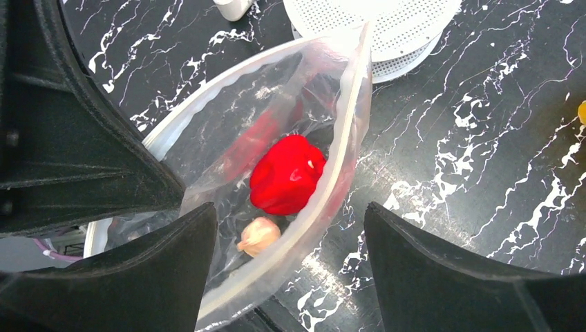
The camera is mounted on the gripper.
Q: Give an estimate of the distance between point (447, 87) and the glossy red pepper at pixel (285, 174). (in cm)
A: 23.1 centimeters.
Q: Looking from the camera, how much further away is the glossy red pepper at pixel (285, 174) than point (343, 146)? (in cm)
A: 15.0 centimeters.
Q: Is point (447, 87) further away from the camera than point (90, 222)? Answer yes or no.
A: Yes.
